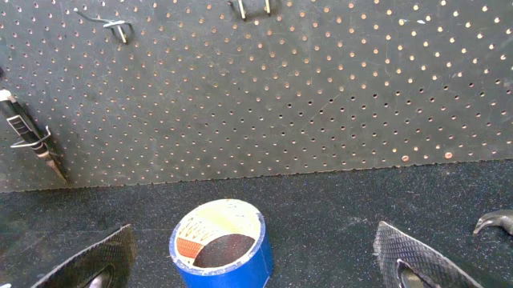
Q: Please report the up or down distance, in the wrist camera image, between the gripper's pointing line and the tape roll @ (x=220, y=247).
A: Offset is 160 mm down.
Q: how far is the tape roll @ (x=220, y=247) in front of gripper along the direction its pointing
A: I'd say 126 mm.
Q: Work out how far left or right the tape roll @ (x=220, y=247) is from the claw.
A: Probably 40 mm to the left.
